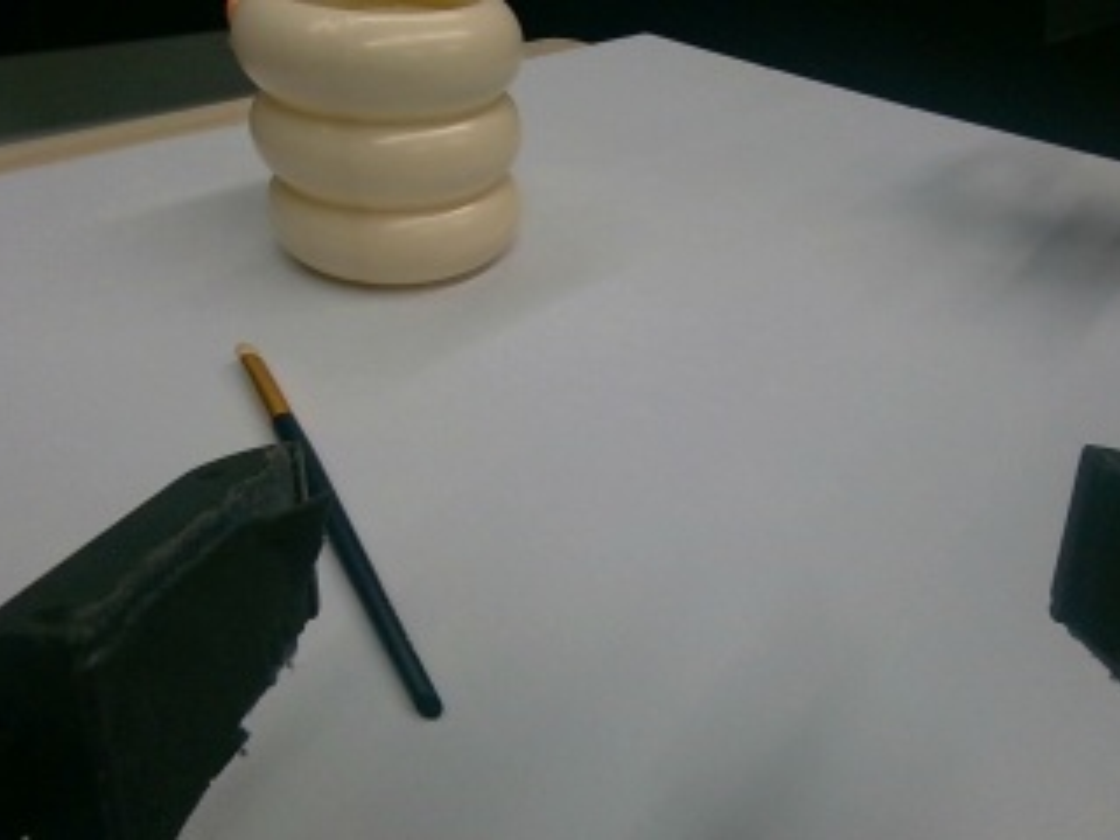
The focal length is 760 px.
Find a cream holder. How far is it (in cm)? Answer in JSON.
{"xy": [383, 113], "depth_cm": 25.8}
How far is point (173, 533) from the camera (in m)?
0.065
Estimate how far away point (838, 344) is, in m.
0.309
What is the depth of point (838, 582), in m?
0.213
